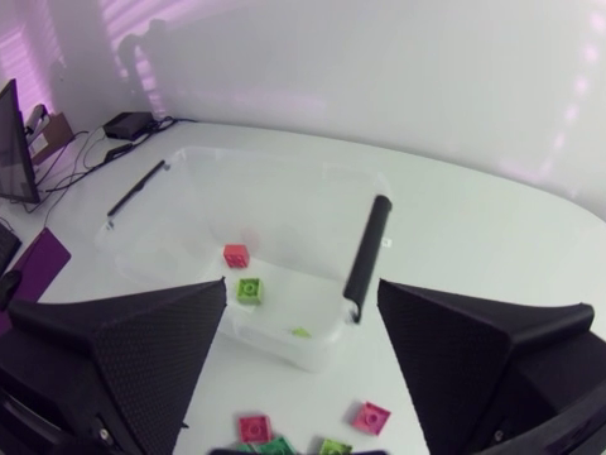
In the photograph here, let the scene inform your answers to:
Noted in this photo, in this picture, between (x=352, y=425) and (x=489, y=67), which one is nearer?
(x=352, y=425)

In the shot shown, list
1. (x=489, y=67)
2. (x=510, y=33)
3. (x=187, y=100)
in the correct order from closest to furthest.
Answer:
(x=510, y=33) → (x=489, y=67) → (x=187, y=100)

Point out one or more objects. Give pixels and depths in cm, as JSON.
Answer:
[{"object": "green brick", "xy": [249, 290], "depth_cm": 38.8}, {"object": "pink brick", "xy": [236, 257], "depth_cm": 41.5}]

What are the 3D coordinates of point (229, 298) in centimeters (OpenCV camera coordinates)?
(-10.6, 10.4, 39.8)

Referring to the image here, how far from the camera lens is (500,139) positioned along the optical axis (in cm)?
47.2

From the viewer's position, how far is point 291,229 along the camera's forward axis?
36.7 cm

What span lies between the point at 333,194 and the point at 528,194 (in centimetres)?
46.9

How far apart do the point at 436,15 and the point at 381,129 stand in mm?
288

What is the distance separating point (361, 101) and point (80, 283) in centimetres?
70.4

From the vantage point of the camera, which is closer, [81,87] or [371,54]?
[371,54]

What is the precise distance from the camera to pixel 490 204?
463 millimetres

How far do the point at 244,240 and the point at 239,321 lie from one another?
9.72 inches

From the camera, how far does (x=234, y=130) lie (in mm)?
763

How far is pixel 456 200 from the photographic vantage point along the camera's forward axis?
0.481 m

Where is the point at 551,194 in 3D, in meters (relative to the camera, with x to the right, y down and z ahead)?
(0.566, -0.067, 0.471)

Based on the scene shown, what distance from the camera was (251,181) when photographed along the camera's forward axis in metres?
0.343

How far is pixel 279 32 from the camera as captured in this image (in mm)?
529

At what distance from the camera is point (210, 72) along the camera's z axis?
0.692m
